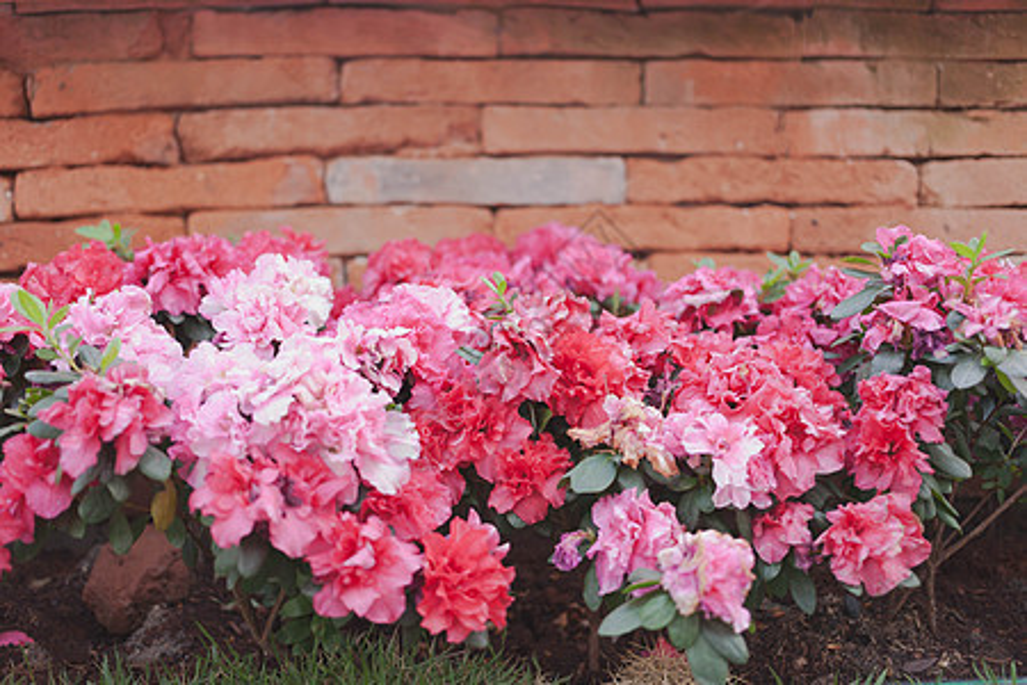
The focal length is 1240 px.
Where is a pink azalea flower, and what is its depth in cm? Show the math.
Position in the image: (108, 418)
Opposite edges: (58, 444), (158, 396)
Apparent size = sqrt((158 - 58)**2 + (444 - 396)**2) = 111 px
Real size ~ 5.7 cm
Distance = focal length * real size / apparent size = 1240 * 5.7 / 111 = 63.7 cm
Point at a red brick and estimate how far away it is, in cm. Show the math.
Position in the image: (167, 188)
Opposite edges: (14, 195), (320, 181)
Apparent size = sqrt((320 - 14)**2 + (195 - 181)**2) = 306 px
Real size ~ 25.6 cm
Distance = focal length * real size / apparent size = 1240 * 25.6 / 306 = 103.7 cm
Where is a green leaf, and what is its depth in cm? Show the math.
Position in the image: (859, 302)
Opposite edges: (834, 318), (888, 286)
Apparent size = sqrt((888 - 834)**2 + (318 - 286)**2) = 63 px
Real size ~ 3.9 cm
Distance = focal length * real size / apparent size = 1240 * 3.9 / 63 = 76.8 cm
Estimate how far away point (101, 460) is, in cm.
63.6
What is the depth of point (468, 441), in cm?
71.0
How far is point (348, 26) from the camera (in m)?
1.02
